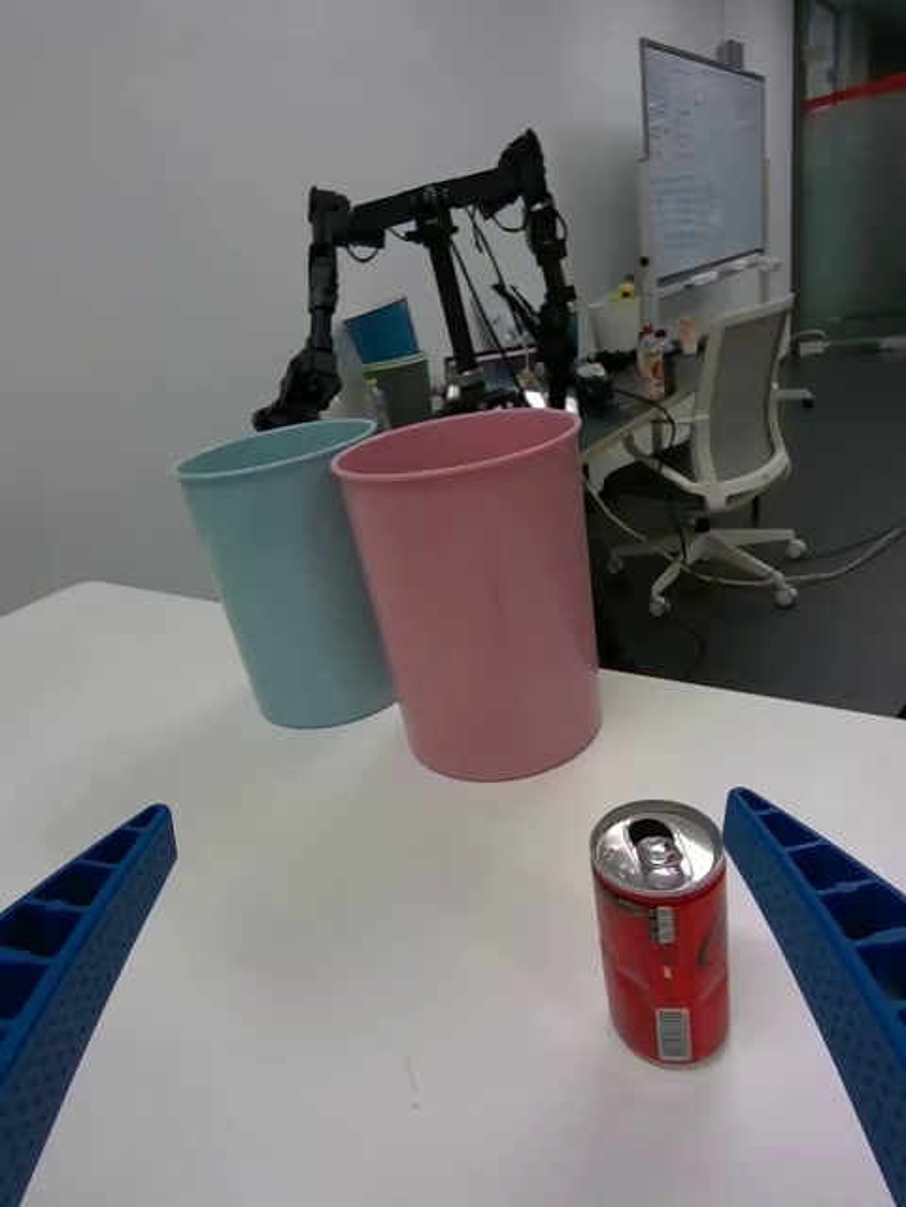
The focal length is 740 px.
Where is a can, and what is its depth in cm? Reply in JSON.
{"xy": [659, 887], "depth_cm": 27.6}
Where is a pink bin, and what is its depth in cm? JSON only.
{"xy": [476, 562], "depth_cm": 44.0}
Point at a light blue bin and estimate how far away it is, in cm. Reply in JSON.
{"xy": [278, 538], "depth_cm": 54.0}
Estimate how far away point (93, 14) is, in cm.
154.6
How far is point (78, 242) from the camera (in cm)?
156.5
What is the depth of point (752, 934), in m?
0.365
